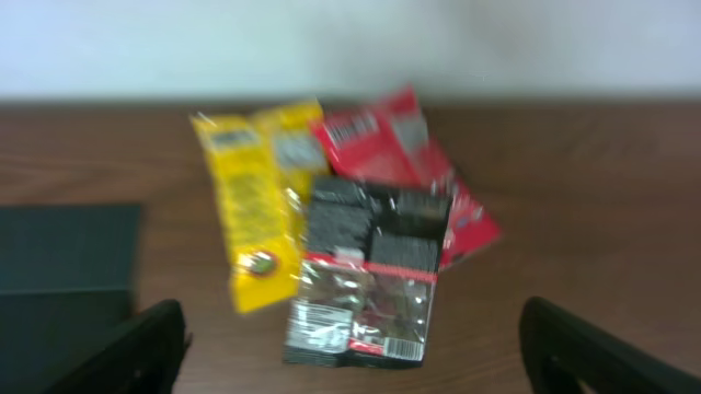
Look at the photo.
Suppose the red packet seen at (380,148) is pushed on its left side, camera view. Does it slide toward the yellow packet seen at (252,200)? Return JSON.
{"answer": "no"}
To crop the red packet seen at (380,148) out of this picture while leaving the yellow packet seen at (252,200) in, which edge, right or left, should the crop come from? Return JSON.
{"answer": "right"}
